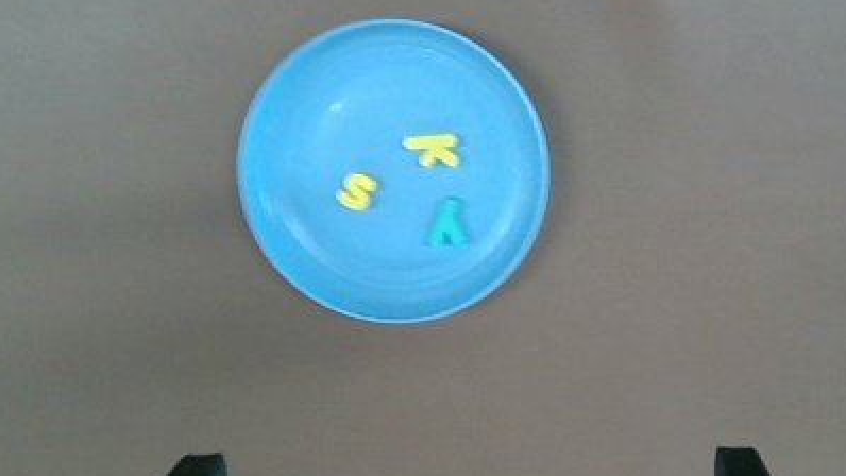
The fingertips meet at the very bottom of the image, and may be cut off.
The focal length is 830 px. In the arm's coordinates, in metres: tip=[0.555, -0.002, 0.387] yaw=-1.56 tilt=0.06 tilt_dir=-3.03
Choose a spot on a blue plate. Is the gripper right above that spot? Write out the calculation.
Blue plate: pixel (311, 256)
Going straight down, the gripper lands at: (509, 165)
Error right in the picture ≈ -0.134 m
Error up in the picture ≈ -0.059 m
Picture right, in the arm's axes = (cos(yaw), sin(yaw)) = (cos(-1.56), sin(-1.56)) = (0.011, -1.000)
Picture up, in the arm's axes = (-sin(yaw), cos(yaw)) = (1.000, 0.011)
Move = error right · picture right + error up · picture up = -0.134 · (0.011, -1.000) + (-0.059) · (1.000, 0.011) = (-0.060, 0.133) m
New position = tip + move = (0.555, -0.002) + (-0.060, 0.133) = (0.495, 0.131) m
Length of the move = √((-0.060)² + 0.133²) = 0.146 m
Lined up (within 0.02 m)? 0.146 ≥ 0.02, so no
